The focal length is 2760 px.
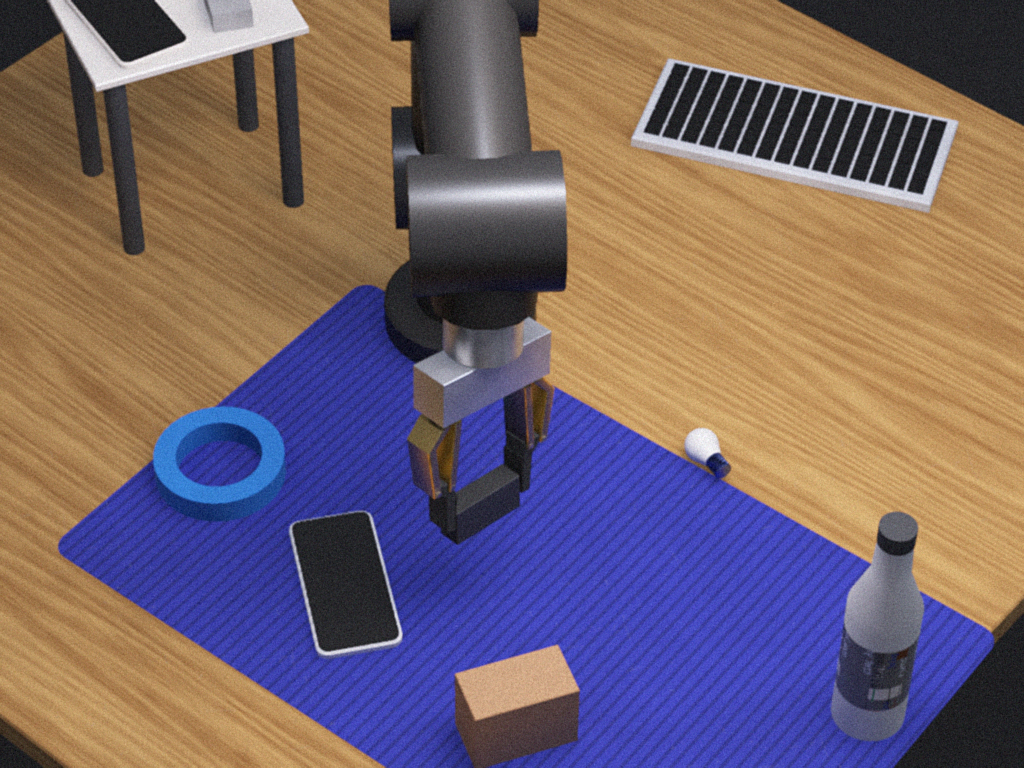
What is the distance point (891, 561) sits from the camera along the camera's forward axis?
209.5 centimetres

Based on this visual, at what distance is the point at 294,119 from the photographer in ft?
8.502

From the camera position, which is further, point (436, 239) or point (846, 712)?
point (846, 712)

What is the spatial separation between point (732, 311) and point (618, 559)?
324 mm

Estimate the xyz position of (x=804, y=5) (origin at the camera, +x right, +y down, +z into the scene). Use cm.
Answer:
(44.1, -57.1, 415.9)

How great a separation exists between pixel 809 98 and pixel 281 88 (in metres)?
0.550

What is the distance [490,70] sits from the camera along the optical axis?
6.903ft

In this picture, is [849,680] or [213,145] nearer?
[849,680]

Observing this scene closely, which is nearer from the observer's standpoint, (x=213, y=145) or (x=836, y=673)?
(x=836, y=673)

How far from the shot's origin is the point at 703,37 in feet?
9.364

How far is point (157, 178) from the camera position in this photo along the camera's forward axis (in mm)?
2697

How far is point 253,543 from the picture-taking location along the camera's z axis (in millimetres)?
2373

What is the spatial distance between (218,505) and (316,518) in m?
0.085

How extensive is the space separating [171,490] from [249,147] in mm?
478

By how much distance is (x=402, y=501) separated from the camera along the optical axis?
240.8cm

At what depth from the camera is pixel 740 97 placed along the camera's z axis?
276.2 cm

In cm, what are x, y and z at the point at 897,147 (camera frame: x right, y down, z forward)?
(37.9, -23.3, 271.2)
